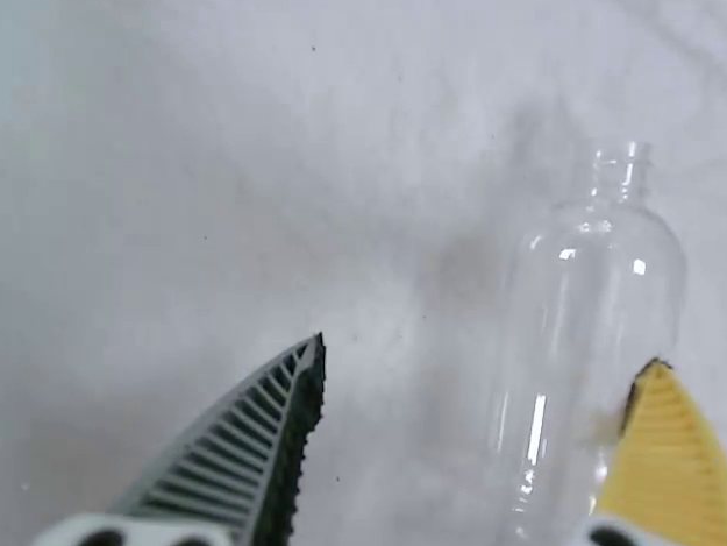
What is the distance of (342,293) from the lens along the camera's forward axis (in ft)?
0.531

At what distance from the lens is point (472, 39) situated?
5.99 inches

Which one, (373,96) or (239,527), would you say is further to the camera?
(373,96)

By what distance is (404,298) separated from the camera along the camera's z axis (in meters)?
0.160

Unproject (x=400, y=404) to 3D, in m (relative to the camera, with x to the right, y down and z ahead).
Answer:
(0.012, 0.041, 0.162)

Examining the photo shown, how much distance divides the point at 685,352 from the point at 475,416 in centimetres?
6.3

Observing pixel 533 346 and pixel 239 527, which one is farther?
pixel 533 346

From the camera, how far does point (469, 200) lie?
155 millimetres

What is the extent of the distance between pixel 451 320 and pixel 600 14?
0.315 ft

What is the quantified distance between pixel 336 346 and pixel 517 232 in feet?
0.211

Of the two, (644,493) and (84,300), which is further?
(84,300)

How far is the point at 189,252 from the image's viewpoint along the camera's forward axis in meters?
0.167

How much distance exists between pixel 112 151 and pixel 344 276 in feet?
0.276

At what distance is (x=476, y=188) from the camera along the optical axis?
0.508ft

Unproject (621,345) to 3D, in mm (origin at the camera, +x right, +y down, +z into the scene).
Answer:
(75, 21, 153)

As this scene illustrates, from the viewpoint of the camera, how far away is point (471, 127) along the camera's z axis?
15.4 centimetres

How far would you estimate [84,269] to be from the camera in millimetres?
171

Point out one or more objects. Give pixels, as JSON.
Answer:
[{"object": "clear bottle", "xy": [586, 341]}]
